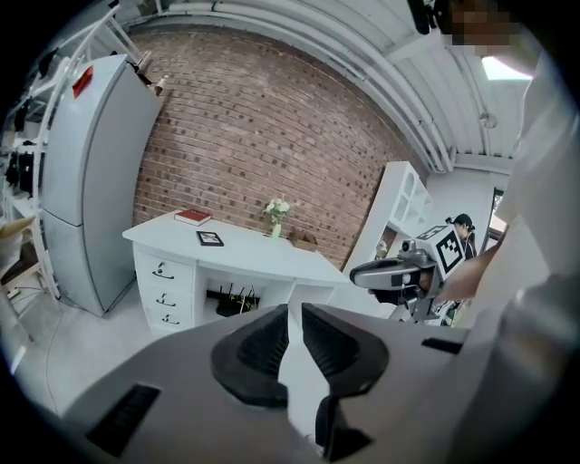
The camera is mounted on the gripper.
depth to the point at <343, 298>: 1488 mm
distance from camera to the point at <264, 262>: 674 mm
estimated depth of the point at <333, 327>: 70 mm
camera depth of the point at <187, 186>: 857 mm
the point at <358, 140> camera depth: 1152 mm
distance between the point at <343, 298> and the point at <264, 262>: 1283 mm
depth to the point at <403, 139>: 1318 mm
